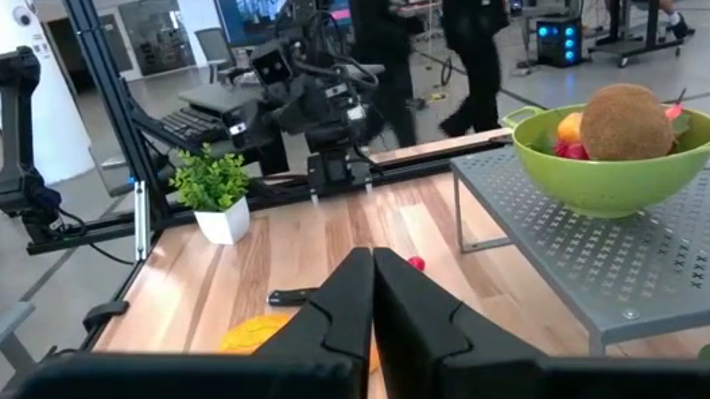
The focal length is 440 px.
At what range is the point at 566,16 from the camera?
4317 millimetres

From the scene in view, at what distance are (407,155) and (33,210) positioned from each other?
75.8 centimetres

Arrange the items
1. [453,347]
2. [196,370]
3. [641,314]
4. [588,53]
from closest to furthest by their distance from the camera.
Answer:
[196,370], [453,347], [641,314], [588,53]

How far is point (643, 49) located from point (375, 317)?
520.2cm

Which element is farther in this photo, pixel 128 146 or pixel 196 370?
pixel 128 146

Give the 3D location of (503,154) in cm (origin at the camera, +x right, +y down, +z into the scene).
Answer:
(18.4, -5.7, 55.7)

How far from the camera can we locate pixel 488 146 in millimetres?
915

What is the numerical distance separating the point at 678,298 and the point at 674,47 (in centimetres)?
518.5

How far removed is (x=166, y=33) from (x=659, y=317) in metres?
4.512

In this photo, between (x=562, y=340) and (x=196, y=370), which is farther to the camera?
(x=562, y=340)

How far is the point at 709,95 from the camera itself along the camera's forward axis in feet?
10.403

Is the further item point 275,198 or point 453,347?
point 275,198

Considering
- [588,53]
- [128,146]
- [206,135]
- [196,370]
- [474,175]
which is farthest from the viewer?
[588,53]

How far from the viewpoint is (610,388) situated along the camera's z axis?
0.122 feet

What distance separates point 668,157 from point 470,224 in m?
0.364

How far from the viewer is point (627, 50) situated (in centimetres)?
434.2

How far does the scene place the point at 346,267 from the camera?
0.305 ft

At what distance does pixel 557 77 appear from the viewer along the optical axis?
407.4 centimetres

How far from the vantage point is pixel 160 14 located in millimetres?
3925

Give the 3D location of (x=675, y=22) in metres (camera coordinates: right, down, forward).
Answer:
(3.140, -1.742, 4.413)

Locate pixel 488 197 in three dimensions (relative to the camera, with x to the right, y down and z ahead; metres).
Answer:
(0.137, -0.002, 0.461)

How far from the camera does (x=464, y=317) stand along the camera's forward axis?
7.1 centimetres

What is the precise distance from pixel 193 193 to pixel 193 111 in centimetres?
72.9
